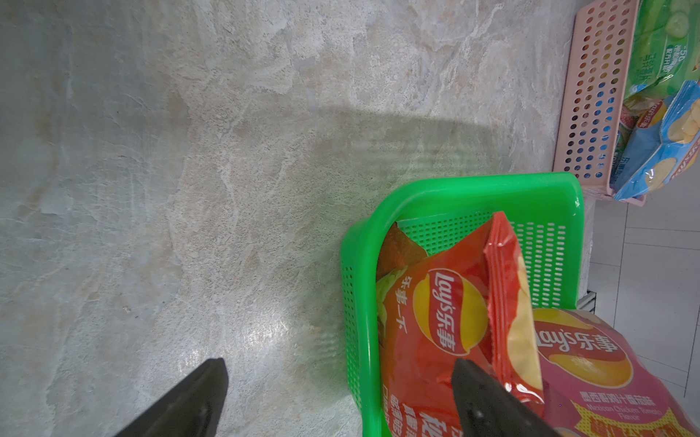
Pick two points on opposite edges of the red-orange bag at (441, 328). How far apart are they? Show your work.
Real size ~ 9.2 cm
Opposite edges: (379, 337), (532, 316)
Size in the image = sqrt((532 - 379)**2 + (337 - 316)**2) = 154 px
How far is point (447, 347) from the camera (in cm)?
13.0
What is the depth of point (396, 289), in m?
0.17
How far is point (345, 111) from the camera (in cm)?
25.0
